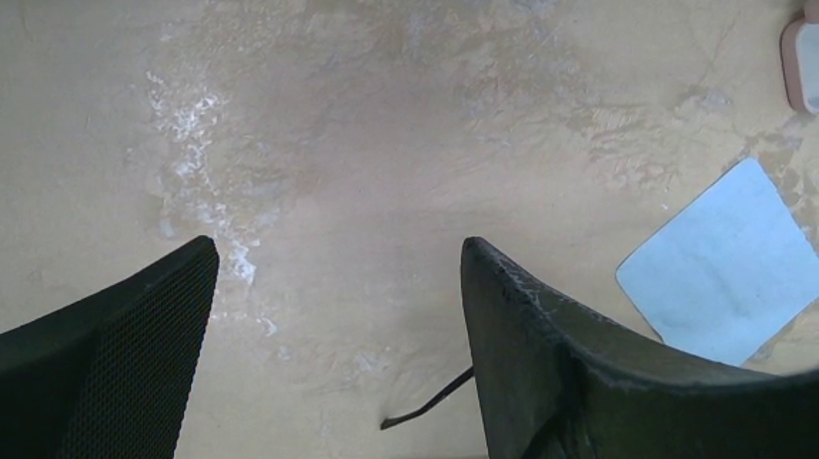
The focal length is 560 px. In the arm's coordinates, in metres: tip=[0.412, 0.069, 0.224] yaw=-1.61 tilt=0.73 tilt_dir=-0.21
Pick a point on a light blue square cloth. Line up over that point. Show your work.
Light blue square cloth: at (728, 272)
Going straight down, the gripper lands at: (304, 158)
Error right in the picture ~ 0.318 m
Error up in the picture ~ -0.094 m
Picture right, in the arm's axes = (cos(yaw), sin(yaw)) = (cos(-1.61), sin(-1.61)) = (-0.039, -0.999)
Picture up, in the arm's axes = (-sin(yaw), cos(yaw)) = (0.999, -0.039)
Move = error right * picture right + error up * picture up = 0.318 * (-0.039, -0.999) + (-0.094) * (0.999, -0.039) = (-0.106, -0.314) m
Goal = tip + move = (0.412, 0.069) + (-0.106, -0.314) = (0.306, -0.245) m
Distance to move = sqrt((-0.106)**2 + (-0.314)**2) = 0.331 m
Lined up to begin with (within 0.02 m)? 0.331 >= 0.02, so no
